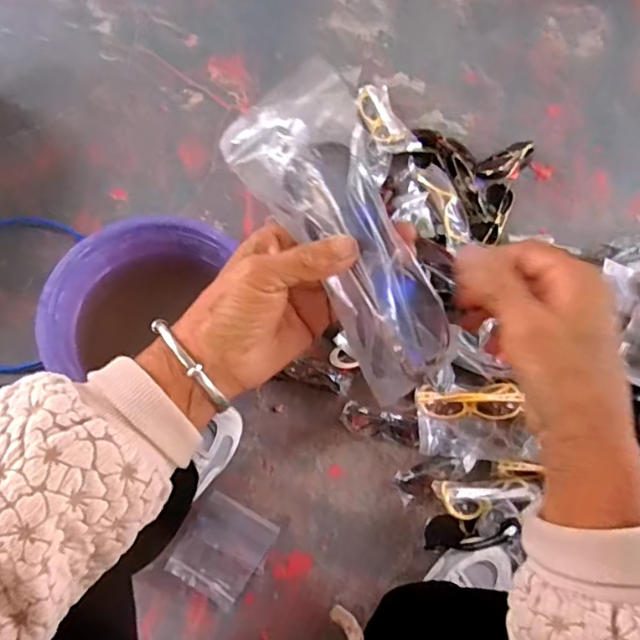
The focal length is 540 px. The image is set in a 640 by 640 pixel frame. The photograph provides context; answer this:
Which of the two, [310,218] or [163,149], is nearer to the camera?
[310,218]

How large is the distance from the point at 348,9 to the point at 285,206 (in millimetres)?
1019

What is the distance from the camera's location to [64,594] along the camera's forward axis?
26.9 centimetres

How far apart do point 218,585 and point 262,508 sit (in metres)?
0.11

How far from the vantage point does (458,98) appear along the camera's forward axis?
3.561 feet

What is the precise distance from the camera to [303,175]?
0.970 ft

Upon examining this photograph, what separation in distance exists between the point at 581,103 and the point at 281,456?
0.92m

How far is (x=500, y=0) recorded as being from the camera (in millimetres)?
1188

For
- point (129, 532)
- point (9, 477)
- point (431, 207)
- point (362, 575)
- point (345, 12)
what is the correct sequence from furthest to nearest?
point (345, 12) > point (431, 207) > point (362, 575) > point (129, 532) > point (9, 477)

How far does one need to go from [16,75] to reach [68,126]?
6.14 inches

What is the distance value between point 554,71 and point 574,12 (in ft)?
0.57

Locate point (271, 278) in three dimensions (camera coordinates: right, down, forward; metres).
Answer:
(-0.025, -0.021, 0.281)

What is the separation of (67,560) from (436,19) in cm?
121.6

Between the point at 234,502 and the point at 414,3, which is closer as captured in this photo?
the point at 234,502

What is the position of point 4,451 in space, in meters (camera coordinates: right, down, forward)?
(-0.142, 0.059, 0.245)

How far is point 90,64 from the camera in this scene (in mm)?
1027

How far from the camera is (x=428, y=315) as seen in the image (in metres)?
0.30

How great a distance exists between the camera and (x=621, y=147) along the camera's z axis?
3.573ft

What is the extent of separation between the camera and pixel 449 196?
3.037ft

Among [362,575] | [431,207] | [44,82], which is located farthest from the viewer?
[44,82]

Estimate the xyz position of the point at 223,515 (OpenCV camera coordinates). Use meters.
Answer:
(-0.129, 0.261, 0.726)

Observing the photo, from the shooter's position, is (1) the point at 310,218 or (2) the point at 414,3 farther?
(2) the point at 414,3

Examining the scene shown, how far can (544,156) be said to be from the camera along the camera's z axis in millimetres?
1023
